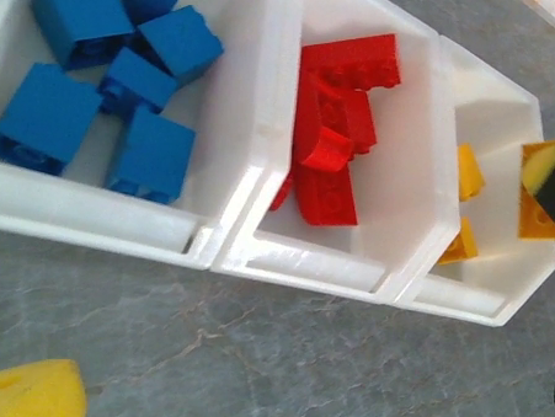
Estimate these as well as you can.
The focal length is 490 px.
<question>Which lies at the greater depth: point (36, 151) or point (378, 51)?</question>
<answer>Point (378, 51)</answer>
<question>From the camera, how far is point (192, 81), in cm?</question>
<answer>29.7 centimeters</answer>
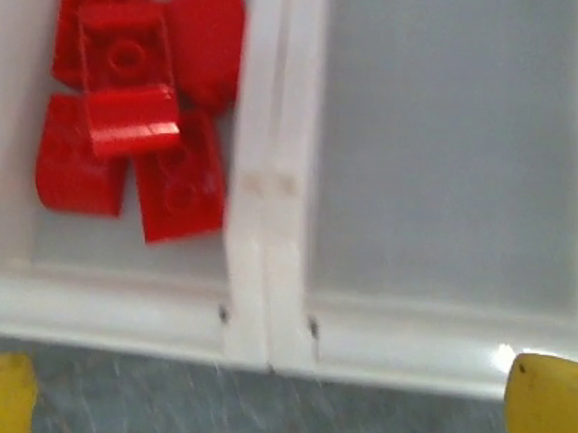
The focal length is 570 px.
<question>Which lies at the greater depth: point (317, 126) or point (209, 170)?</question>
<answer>Point (209, 170)</answer>
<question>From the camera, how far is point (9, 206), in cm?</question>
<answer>22.0 centimeters</answer>
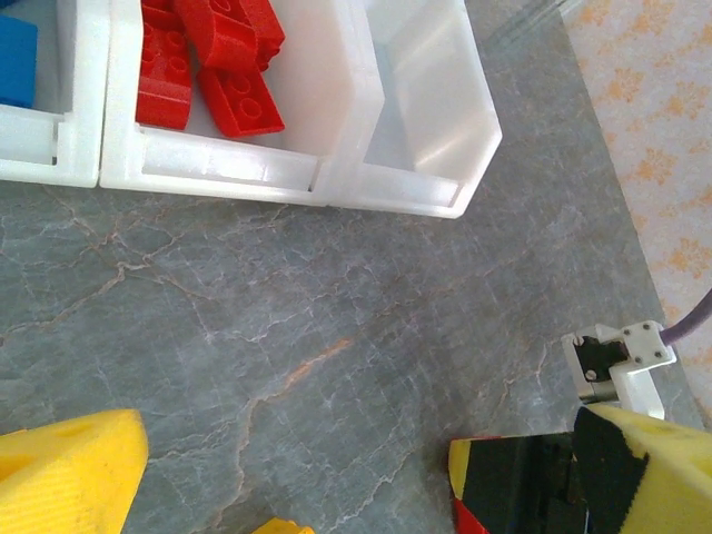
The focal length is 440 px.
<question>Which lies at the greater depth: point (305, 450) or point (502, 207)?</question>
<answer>Point (502, 207)</answer>
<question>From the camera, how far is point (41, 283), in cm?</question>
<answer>18.9 centimeters</answer>
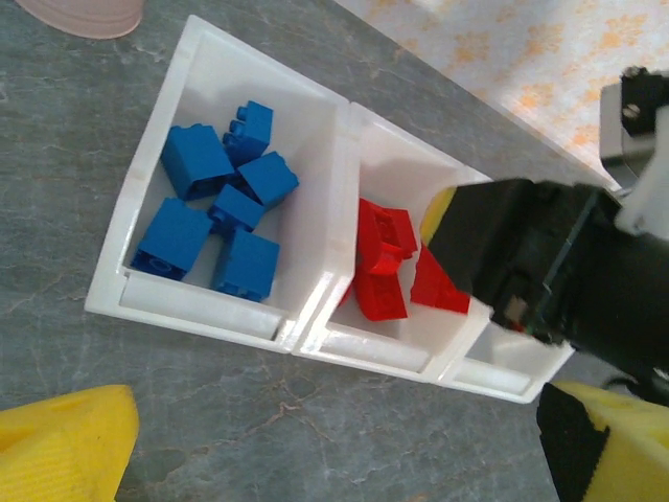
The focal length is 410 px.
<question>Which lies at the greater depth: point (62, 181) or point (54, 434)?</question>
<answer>Point (62, 181)</answer>
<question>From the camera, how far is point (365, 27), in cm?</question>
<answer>50.5 centimeters</answer>
